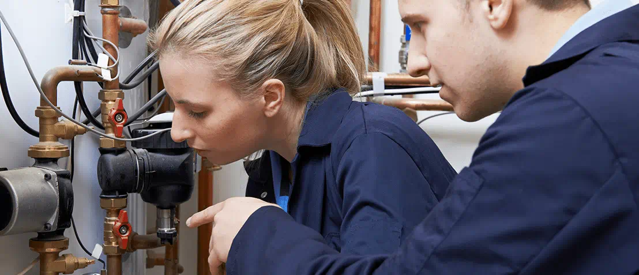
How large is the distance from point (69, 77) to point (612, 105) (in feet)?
3.47

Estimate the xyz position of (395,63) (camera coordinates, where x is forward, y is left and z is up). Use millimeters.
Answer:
(2246, -281, 273)

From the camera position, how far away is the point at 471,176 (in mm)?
434

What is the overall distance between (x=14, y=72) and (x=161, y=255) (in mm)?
853

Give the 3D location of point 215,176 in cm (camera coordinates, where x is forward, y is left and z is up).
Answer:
(203, 34, -13)

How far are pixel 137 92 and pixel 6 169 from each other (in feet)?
1.49

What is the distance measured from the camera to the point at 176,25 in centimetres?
103

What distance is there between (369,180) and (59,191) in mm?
666

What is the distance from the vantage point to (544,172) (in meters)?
0.40

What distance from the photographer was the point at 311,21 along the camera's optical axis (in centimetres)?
113

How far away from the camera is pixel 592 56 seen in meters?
0.46

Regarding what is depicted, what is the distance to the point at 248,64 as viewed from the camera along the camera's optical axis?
101 centimetres

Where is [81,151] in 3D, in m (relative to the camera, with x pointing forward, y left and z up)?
(1.37, 0.53, -0.03)

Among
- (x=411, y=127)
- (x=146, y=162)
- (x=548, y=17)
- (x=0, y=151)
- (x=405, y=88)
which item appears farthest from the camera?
(x=405, y=88)

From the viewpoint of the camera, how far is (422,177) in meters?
0.87

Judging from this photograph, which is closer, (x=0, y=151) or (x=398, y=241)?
(x=398, y=241)

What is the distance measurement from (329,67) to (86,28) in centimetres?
56

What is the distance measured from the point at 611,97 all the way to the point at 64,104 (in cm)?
117

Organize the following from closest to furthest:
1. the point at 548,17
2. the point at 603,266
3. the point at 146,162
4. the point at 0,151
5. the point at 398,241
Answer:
the point at 603,266 → the point at 548,17 → the point at 398,241 → the point at 0,151 → the point at 146,162

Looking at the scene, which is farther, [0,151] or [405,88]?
[405,88]

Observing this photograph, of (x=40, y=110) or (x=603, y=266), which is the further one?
(x=40, y=110)

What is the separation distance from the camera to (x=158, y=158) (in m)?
1.36

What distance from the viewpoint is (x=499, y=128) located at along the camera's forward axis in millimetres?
429
